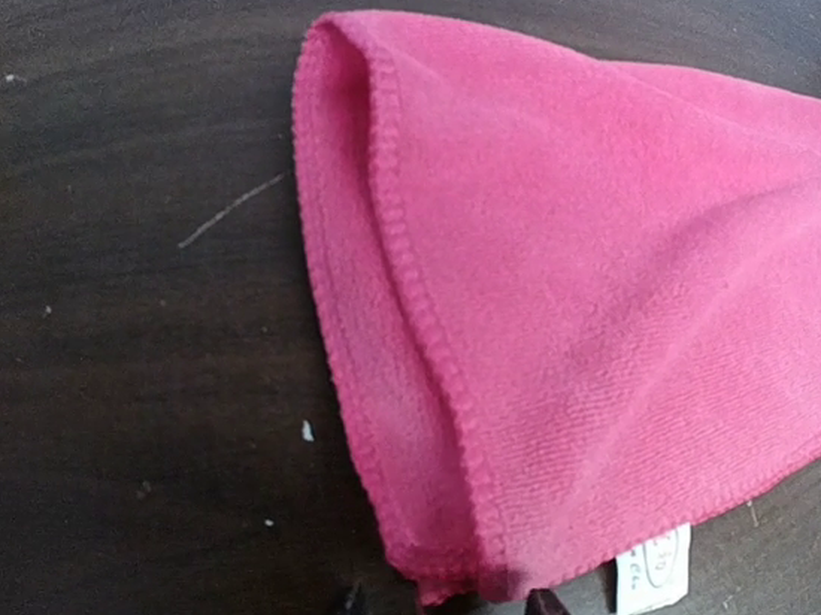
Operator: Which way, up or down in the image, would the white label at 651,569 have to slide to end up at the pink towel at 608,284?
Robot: up
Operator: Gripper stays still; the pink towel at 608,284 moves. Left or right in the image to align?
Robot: left
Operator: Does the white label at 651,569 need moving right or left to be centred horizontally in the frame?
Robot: left
